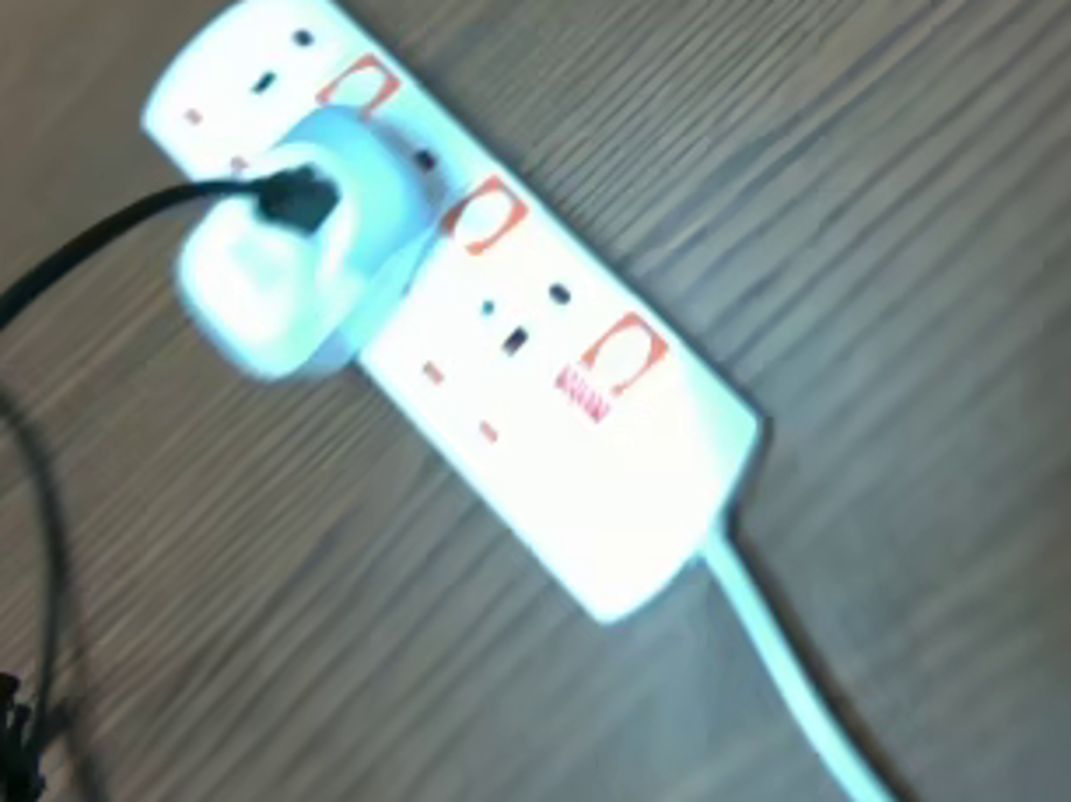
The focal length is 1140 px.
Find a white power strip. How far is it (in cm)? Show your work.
Position in the image: (589, 425)
Edge pixels: (367, 374), (541, 200)
Size in pixels = √((541 − 367)² + (374 − 200)²) = 246 px
True size ≈ 6.8 cm
Distance = focal length × true size / size in pixels = 1140 × 6.8 / 246 = 31.5 cm
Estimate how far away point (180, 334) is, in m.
0.364
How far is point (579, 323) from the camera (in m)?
0.305
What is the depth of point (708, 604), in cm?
31.3
